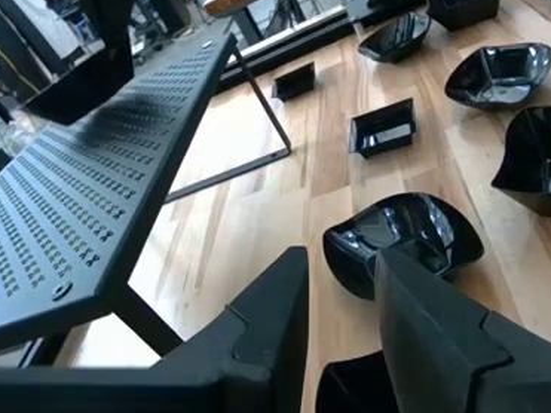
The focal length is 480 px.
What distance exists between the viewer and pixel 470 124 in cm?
39.8

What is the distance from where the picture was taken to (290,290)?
0.269 ft

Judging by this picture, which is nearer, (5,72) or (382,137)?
(382,137)

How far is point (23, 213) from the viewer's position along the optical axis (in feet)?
1.02

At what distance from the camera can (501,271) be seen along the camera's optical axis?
0.900 feet

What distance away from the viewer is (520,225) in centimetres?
29.1

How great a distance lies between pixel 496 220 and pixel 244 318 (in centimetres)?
27.6

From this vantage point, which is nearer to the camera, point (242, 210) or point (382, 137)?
point (382, 137)

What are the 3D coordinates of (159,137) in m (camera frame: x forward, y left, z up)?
(0.299, 0.071, 0.043)

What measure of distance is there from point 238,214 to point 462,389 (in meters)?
0.41

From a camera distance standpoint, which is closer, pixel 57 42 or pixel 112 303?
pixel 112 303

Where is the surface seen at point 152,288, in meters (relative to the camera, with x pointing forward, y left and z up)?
(0.444, 0.110, -0.074)

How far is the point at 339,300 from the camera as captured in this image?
32.3 centimetres

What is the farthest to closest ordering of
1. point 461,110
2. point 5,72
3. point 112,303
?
1. point 5,72
2. point 461,110
3. point 112,303

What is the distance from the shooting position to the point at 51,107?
39.5 centimetres

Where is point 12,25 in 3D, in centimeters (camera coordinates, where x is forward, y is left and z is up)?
(372.4, 199.9, 137.8)

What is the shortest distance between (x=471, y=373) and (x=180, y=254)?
422 millimetres

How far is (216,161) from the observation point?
0.59m

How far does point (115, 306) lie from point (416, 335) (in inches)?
5.85

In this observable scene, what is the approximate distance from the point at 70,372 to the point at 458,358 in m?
0.05

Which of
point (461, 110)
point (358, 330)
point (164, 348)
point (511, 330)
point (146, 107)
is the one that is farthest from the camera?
point (461, 110)

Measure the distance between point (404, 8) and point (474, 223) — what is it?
465 mm

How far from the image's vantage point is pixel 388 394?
0.754 ft
